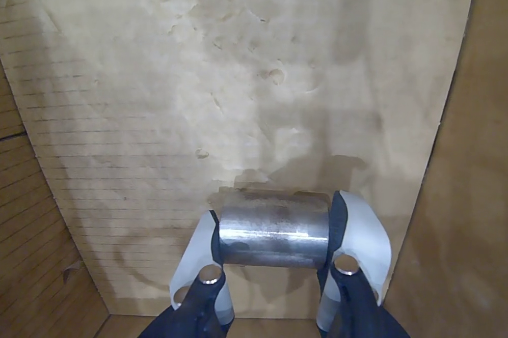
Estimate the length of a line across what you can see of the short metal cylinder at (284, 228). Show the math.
Real size ≈ 4.8 cm
Edges: (219, 226), (328, 231)
Apparent size = sqrt((328 - 219)^2 + (231 - 226)^2) = 109 px
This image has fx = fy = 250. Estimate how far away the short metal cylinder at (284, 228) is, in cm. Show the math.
Distance = focal length * real size / apparent size = 250 * 4.8 / 109 = 11.0 cm
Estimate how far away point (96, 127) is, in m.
0.124
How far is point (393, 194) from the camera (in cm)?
14.2
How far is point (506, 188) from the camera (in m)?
0.086
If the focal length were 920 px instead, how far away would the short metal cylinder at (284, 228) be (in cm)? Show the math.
Distance = focal length * real size / apparent size = 920 * 4.8 / 109 = 40.5 cm
